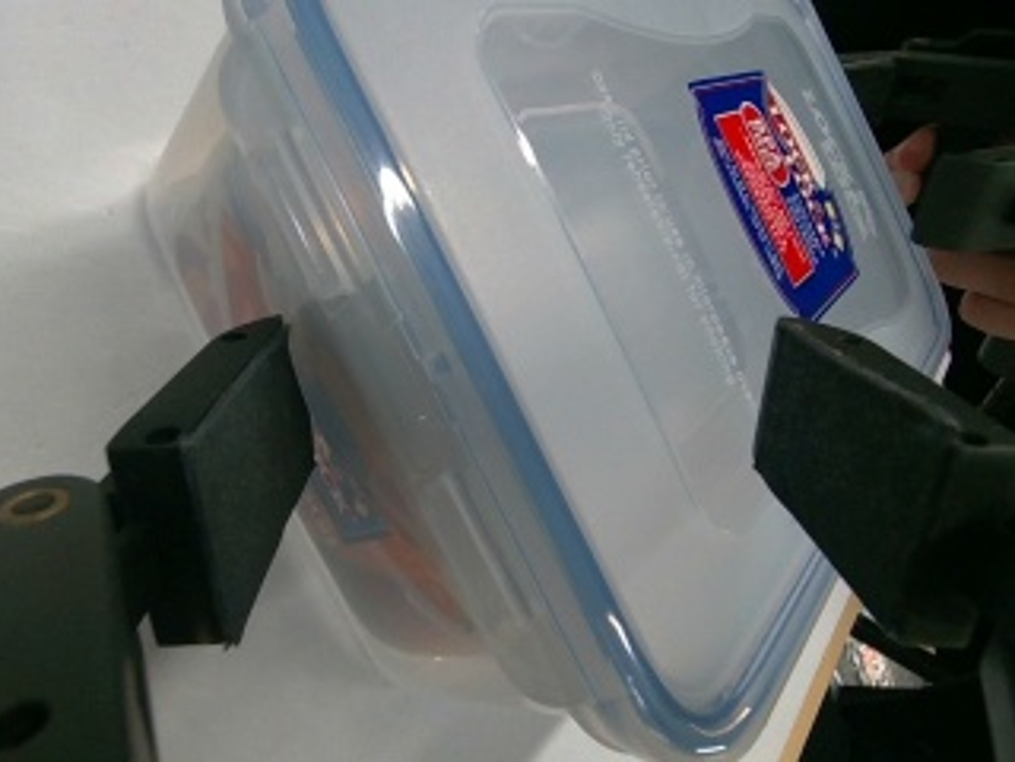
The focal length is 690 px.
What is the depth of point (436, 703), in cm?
13.7
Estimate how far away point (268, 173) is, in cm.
8.3
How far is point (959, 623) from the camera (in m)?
0.074
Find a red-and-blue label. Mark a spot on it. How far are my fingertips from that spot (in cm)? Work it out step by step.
Where the fingertips would meet: at (519, 351), depth ≈ 10.8 cm
Red-and-blue label: at (785, 201), depth ≈ 14.3 cm
Ahead = object depth − fingertip depth = 14.3 − 10.8 = 3.5 cm
Right of the fingertips ≈ 5.7 cm
Down from the fingertips ≈ -3.3 cm
Straight-line distance = √(ahead² + right² + down²) = √(3.5² + 5.7² + (-3.3)²) = 7.5 cm
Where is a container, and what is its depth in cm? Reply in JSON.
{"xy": [556, 563], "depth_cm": 7.8}
